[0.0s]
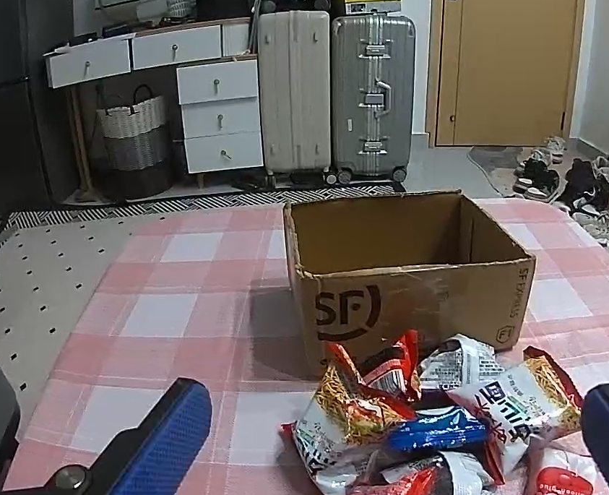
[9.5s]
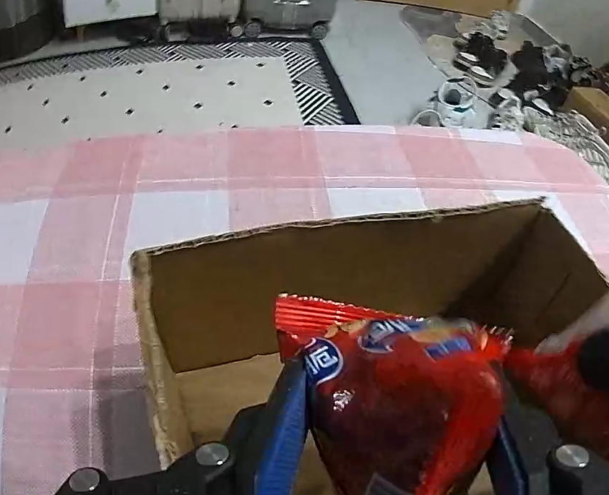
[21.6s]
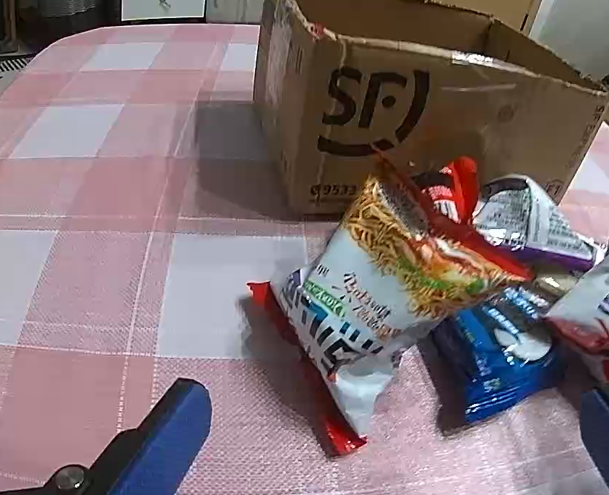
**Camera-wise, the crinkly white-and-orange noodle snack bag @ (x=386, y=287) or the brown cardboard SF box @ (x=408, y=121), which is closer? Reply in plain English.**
Looking at the crinkly white-and-orange noodle snack bag @ (x=386, y=287) and the brown cardboard SF box @ (x=408, y=121), the camera sits closer to the crinkly white-and-orange noodle snack bag.

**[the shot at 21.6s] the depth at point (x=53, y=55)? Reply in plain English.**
Judging by eye, point (x=53, y=55) is 0.46 m from the camera.

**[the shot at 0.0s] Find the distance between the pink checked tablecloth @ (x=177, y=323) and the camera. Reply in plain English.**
The range from the camera to the pink checked tablecloth @ (x=177, y=323) is 0.59 m.

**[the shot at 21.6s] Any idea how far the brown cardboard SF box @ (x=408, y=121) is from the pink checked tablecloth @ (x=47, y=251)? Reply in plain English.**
A straight line from the brown cardboard SF box @ (x=408, y=121) to the pink checked tablecloth @ (x=47, y=251) would be 0.22 m long.

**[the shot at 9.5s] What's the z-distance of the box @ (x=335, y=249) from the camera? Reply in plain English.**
Measured from the camera, the box @ (x=335, y=249) is 0.21 m away.

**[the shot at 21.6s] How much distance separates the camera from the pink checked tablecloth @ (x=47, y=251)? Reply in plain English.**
The distance from the camera to the pink checked tablecloth @ (x=47, y=251) is 0.23 m.

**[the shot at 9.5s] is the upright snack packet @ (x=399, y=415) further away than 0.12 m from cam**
No.

